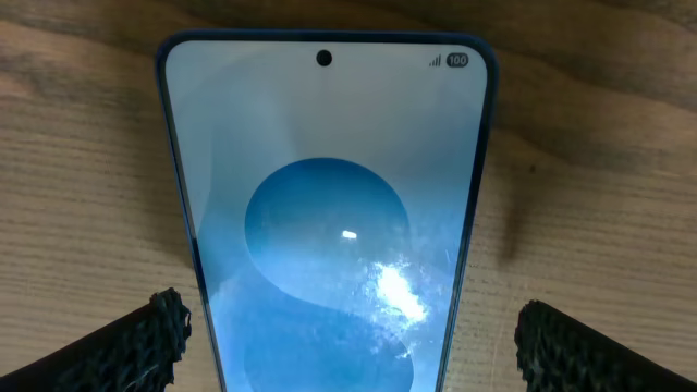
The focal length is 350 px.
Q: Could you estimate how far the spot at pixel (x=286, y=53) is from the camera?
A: about 0.075 m
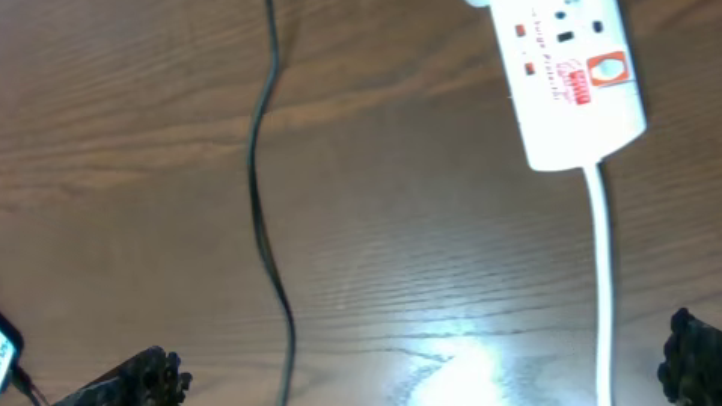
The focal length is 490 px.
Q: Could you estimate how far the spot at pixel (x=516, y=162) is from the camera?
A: about 0.302 m
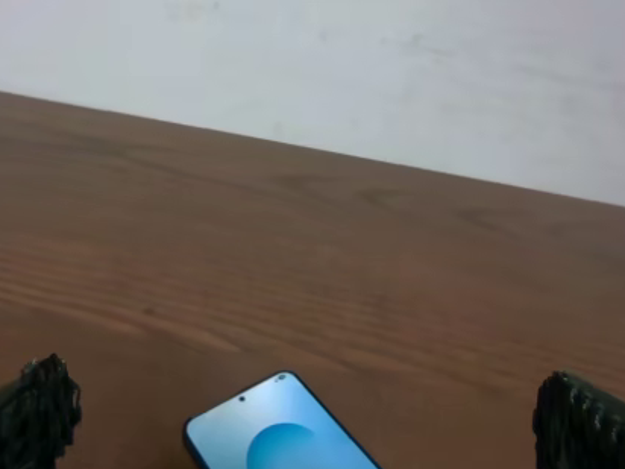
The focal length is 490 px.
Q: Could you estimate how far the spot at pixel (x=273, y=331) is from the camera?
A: about 0.340 m
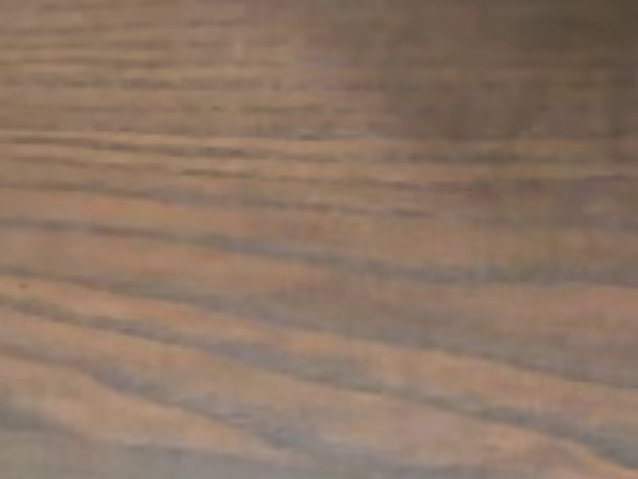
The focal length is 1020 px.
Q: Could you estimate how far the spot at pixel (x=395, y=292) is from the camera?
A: about 0.288 m
